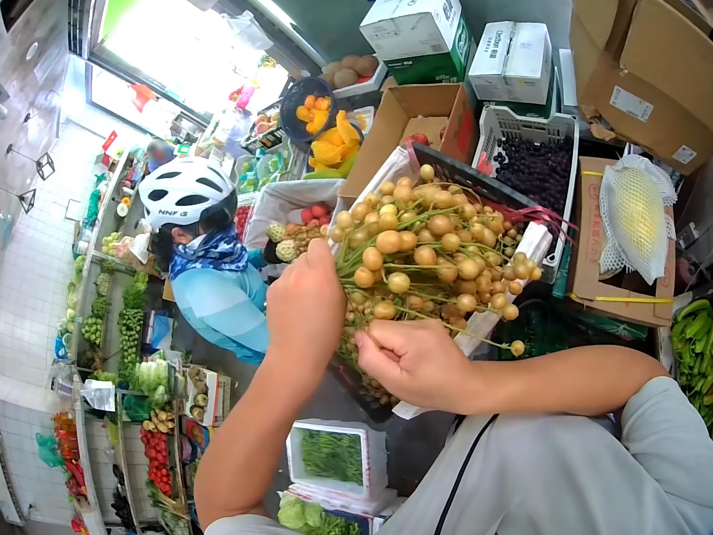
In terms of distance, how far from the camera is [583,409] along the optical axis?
0.768 ft

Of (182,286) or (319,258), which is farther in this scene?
(182,286)

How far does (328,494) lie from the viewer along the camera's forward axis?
50.46 inches

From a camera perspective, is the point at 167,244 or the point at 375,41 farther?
the point at 375,41

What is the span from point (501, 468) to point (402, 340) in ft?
0.65

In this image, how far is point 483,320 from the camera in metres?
0.42

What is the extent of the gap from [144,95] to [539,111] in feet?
11.56

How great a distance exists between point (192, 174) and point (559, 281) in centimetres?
114.0

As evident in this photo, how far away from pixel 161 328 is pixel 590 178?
439.2cm

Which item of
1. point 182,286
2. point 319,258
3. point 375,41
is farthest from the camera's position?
point 375,41

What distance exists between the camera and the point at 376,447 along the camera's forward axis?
1.36 metres

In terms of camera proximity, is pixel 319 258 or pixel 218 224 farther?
pixel 218 224

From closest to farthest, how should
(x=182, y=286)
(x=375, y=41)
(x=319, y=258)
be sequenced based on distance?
(x=319, y=258), (x=182, y=286), (x=375, y=41)

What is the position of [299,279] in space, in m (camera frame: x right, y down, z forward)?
(-0.053, 0.011, 0.271)

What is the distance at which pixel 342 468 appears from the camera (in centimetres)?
145.2

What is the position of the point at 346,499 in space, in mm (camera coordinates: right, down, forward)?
(-52, 1251, 1215)

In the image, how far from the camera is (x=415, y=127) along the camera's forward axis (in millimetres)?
1126

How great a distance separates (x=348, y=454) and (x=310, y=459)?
1.023ft

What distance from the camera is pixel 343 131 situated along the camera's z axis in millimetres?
1232

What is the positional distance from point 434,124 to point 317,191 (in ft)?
1.84

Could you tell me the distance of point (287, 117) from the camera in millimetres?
1435

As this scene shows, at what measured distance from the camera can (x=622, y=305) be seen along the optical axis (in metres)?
0.55

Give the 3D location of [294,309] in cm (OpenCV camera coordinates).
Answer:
(-5.9, 4.0, 27.6)
